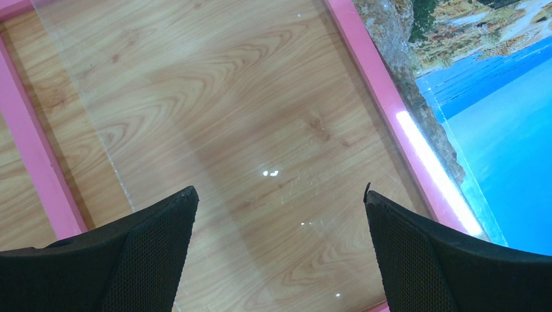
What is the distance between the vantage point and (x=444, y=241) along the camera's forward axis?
8.0cm

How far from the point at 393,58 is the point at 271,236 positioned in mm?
216

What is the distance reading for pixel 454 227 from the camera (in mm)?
261

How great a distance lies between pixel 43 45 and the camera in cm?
27.0

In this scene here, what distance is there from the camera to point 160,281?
106mm

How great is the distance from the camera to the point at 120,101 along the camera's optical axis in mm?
270

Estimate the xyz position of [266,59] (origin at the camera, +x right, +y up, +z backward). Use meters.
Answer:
(-0.014, 0.099, -0.280)

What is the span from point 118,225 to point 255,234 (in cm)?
18.4

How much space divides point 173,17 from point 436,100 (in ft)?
0.91

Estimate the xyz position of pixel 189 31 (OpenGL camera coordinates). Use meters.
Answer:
(-0.091, 0.127, -0.278)

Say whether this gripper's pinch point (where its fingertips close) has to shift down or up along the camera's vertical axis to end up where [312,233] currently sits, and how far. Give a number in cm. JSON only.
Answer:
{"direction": "down", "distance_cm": 5.3}

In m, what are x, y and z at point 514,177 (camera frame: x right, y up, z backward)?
(0.235, -0.019, -0.279)

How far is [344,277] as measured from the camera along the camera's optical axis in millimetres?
269

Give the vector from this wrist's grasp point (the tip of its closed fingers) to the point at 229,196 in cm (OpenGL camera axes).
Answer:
(-4.9, -1.8, -12.0)

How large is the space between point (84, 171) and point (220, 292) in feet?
0.57

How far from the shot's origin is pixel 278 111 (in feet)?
0.91

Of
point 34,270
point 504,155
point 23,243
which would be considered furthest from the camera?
point 504,155

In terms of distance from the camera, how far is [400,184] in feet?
0.91

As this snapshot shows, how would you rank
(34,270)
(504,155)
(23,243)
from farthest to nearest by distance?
1. (504,155)
2. (23,243)
3. (34,270)

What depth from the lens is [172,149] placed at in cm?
27.0

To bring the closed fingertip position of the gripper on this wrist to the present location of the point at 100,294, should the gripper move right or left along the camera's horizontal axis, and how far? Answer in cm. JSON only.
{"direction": "left", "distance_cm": 4.5}

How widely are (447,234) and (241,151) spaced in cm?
20.9

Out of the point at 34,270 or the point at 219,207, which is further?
the point at 219,207

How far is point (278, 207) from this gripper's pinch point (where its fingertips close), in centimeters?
12.5

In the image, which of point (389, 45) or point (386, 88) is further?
point (389, 45)

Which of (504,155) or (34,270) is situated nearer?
(34,270)

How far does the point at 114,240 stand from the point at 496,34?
377mm
